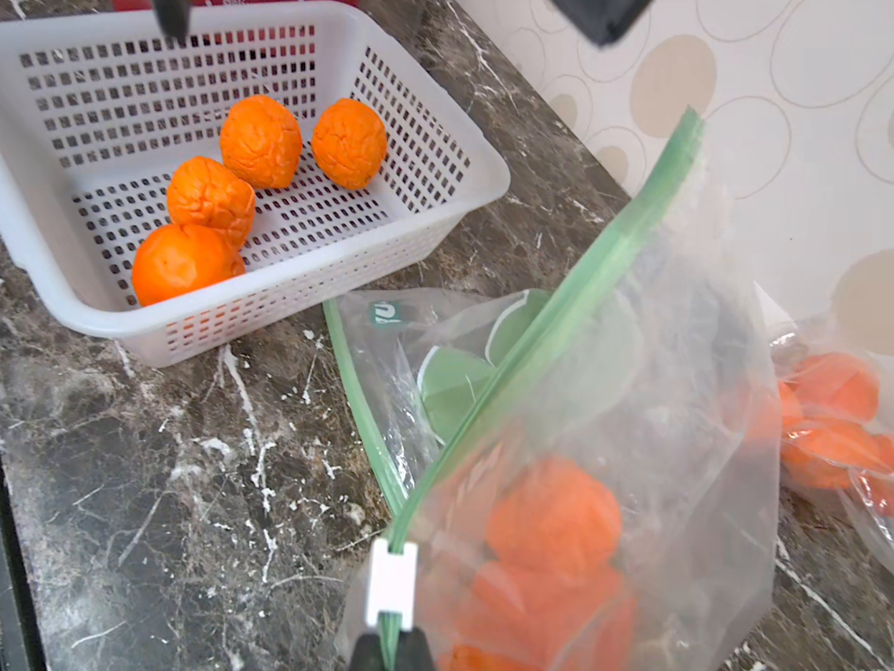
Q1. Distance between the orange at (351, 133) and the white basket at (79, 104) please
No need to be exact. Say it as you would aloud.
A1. twenty-two centimetres

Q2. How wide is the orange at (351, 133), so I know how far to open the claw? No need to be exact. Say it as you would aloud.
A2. seven centimetres

